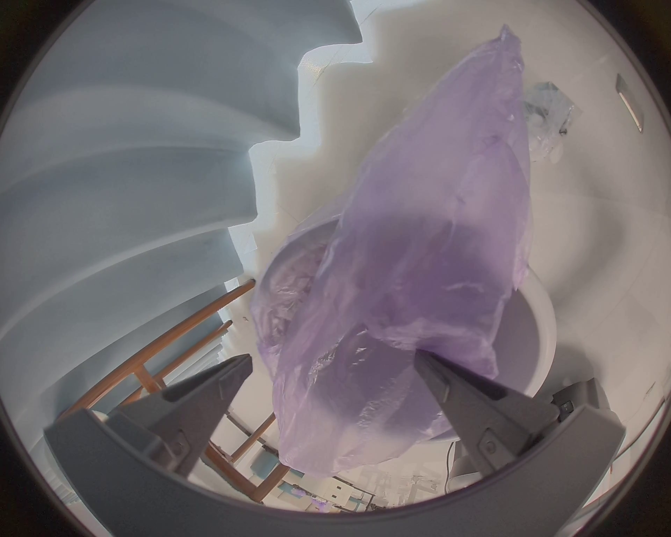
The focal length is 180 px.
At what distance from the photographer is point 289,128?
9.79 inches

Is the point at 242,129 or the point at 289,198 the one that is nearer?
the point at 242,129

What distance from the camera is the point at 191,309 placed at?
1.203 ft

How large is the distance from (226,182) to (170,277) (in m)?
0.239

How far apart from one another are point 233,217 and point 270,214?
106 mm

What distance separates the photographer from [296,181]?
0.359 metres

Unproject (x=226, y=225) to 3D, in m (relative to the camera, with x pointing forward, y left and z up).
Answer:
(0.327, 0.219, 0.088)

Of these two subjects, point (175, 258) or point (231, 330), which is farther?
point (231, 330)

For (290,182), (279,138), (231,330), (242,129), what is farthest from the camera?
(231,330)

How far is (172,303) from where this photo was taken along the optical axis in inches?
12.22

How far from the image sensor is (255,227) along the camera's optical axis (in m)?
0.446

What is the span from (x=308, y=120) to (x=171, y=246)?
38.9 centimetres

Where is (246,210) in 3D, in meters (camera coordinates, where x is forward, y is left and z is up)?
(0.352, 0.188, 0.123)

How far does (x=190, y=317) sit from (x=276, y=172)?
15.62 inches

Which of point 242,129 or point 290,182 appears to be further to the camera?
point 290,182

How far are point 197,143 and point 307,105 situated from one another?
0.221 m

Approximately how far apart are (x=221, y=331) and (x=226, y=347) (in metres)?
0.251

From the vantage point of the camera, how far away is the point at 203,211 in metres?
0.265

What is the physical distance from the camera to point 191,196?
238mm

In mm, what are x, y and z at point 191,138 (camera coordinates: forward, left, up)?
(188, 215, 194)

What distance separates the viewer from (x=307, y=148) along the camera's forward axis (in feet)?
1.056

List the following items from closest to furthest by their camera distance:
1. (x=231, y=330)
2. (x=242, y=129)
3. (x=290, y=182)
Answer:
(x=242, y=129)
(x=290, y=182)
(x=231, y=330)

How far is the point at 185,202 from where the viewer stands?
0.758 ft
